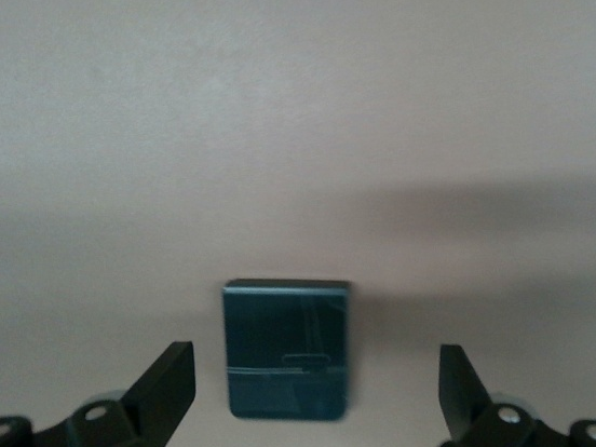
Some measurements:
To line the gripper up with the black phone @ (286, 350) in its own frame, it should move 2.4cm left and 3.4cm down.
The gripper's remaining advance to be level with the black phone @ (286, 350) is 7.4cm.
